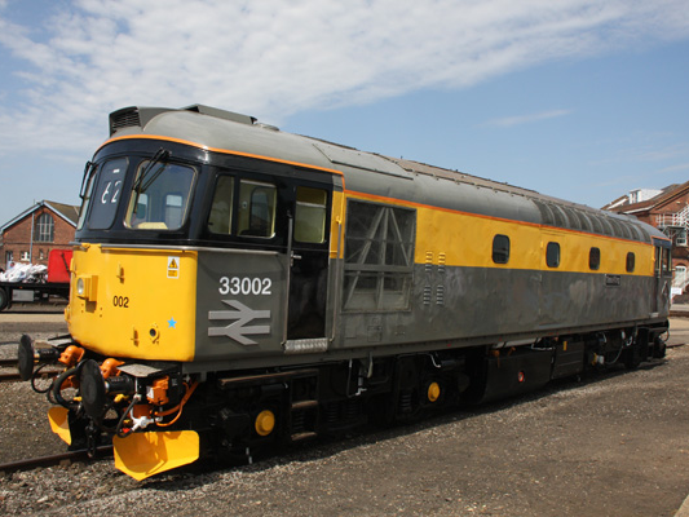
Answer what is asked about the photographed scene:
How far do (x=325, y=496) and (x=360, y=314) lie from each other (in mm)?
2269

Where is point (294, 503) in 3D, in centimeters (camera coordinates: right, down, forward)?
(-45, 221, 539)

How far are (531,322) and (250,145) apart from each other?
20.5 ft

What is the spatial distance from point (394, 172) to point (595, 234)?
6345 mm

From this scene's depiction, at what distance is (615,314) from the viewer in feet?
43.4

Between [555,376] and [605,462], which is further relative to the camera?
[555,376]

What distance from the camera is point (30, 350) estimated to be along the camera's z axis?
22.3 ft

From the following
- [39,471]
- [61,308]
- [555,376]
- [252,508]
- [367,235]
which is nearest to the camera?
[252,508]

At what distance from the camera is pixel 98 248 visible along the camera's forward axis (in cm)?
628

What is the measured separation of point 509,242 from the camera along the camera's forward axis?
9.81 m

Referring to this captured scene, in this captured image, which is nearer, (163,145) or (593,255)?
(163,145)

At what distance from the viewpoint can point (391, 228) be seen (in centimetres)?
766

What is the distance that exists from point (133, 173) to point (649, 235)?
13.2 metres

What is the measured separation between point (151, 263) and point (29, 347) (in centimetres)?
217

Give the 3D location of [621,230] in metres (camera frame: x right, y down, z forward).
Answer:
(6.36, -0.64, 13.58)

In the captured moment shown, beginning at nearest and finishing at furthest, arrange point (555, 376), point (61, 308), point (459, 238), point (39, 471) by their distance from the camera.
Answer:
point (39, 471)
point (459, 238)
point (555, 376)
point (61, 308)

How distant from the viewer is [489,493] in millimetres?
5770

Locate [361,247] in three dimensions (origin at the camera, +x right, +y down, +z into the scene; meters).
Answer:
(0.21, -0.13, 7.27)

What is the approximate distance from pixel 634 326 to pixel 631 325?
23cm

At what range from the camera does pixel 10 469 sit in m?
6.10

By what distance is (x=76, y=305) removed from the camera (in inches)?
268

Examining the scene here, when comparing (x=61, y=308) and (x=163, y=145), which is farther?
(x=61, y=308)

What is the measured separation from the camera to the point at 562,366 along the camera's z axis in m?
11.6
